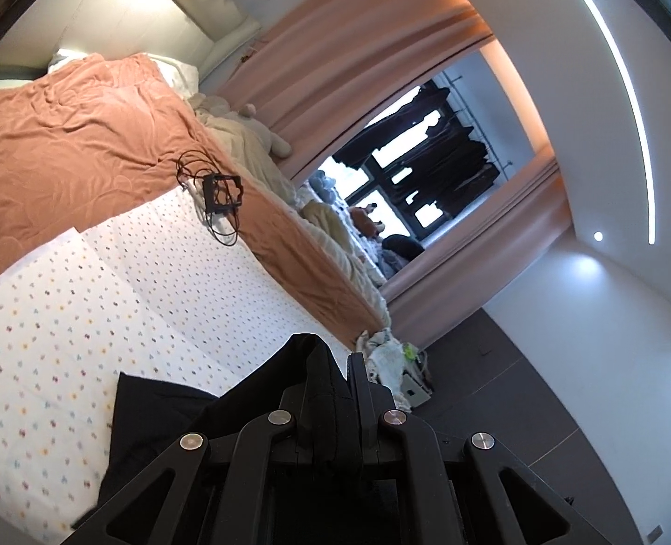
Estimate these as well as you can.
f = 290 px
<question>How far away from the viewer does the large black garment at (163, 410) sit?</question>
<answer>I'd say 11.3 in.</answer>
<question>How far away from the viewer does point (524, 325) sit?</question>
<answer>I'd say 70.0 in.</answer>
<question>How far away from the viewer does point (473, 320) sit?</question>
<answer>I'd say 83.5 in.</answer>
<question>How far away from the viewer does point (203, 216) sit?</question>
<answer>I'd say 29.4 in.</answer>
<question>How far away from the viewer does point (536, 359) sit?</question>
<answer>I'd say 60.6 in.</answer>
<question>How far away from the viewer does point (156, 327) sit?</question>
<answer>I'd say 15.1 in.</answer>
